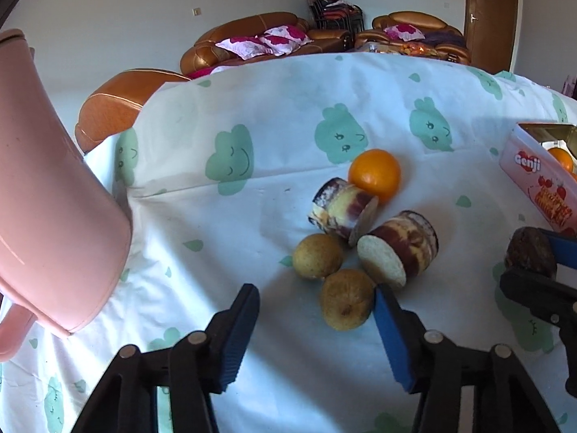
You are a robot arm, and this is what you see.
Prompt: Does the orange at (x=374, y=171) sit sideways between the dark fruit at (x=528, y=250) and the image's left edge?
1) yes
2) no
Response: 1

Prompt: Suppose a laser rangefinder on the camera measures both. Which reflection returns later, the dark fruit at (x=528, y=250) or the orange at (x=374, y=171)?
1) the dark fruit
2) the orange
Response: 2

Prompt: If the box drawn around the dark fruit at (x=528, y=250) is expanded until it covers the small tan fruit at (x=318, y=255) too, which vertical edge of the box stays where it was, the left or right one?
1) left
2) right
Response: 2

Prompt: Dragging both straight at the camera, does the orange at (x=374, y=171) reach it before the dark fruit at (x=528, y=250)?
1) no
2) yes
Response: 1

